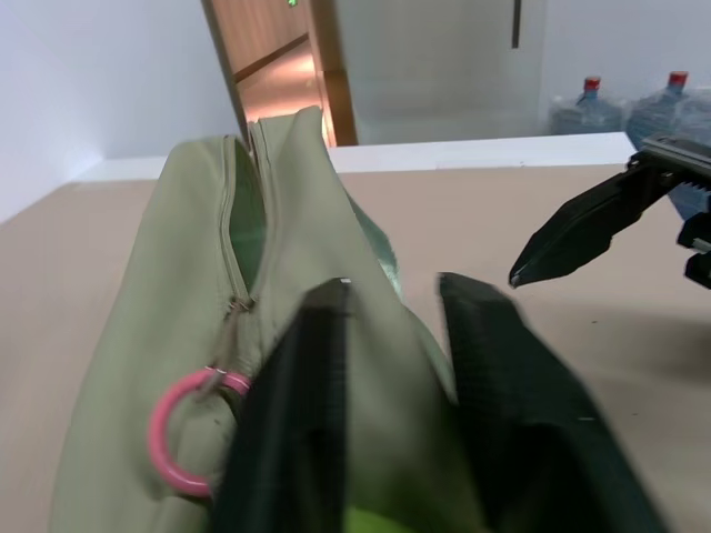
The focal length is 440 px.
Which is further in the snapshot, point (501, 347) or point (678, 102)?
point (678, 102)

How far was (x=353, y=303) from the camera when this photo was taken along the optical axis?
10.5 centimetres

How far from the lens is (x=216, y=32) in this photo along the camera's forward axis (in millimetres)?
1065

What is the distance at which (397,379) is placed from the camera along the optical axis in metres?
0.090

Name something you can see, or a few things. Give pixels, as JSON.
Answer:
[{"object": "pink ring", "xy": [161, 445]}]

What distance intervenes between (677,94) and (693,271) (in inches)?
43.18

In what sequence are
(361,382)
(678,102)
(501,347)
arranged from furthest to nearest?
1. (678,102)
2. (361,382)
3. (501,347)

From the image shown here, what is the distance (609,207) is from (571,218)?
17mm

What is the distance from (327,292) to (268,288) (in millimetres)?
34

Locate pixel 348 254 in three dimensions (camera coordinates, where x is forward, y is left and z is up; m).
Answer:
(0.116, 0.002, 0.003)

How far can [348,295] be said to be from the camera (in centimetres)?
8.2

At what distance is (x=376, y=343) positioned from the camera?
9.7 cm

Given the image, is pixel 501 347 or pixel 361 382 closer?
pixel 501 347

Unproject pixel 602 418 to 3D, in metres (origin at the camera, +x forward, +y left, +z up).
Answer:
(0.060, -0.034, -0.021)

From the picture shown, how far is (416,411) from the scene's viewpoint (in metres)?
0.086

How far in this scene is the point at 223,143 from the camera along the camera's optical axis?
0.543ft

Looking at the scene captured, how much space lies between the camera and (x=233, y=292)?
0.436 feet
